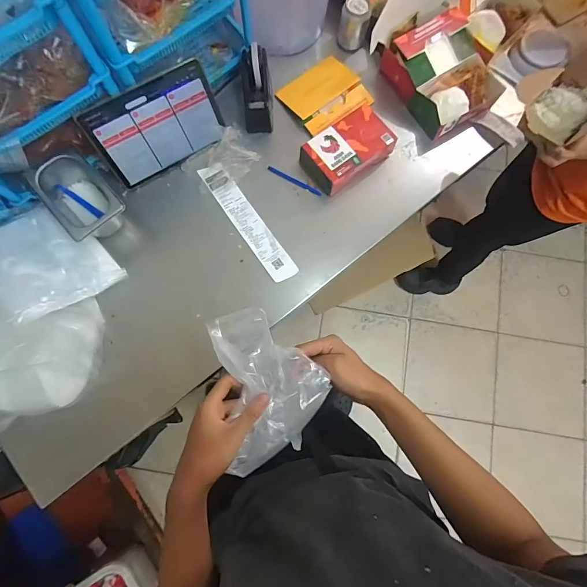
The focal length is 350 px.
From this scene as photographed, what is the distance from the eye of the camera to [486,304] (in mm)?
1518

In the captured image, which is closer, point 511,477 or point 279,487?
point 279,487

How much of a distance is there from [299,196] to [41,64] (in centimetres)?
49.9

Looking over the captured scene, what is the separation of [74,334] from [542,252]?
6.209ft

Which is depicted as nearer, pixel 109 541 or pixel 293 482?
pixel 293 482

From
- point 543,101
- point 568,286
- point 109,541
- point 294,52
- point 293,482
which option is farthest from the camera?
point 568,286

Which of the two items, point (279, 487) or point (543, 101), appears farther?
point (543, 101)

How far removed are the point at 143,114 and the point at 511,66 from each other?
84.4 centimetres

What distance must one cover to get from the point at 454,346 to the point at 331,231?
104.1 centimetres

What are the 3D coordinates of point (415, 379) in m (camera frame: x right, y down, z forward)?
(0.520, 0.367, 1.470)

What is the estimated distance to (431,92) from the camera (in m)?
0.756

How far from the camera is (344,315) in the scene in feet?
4.985

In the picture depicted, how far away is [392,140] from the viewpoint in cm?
72.3

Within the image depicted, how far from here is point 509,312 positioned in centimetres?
164.5

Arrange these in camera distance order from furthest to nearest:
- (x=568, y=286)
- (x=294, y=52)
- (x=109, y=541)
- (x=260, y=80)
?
(x=568, y=286) → (x=109, y=541) → (x=294, y=52) → (x=260, y=80)

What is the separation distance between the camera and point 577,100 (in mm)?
599

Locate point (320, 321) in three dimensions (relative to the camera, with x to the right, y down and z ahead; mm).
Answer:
(118, 121, 1490)

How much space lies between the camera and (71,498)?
122.9 cm

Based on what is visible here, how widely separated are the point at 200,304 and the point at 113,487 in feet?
3.408

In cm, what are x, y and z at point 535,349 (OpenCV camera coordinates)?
(112.4, 25.9, 160.2)

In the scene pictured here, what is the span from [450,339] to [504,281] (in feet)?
1.381

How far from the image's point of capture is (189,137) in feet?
2.382

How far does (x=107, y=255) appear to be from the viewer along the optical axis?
70.7 cm
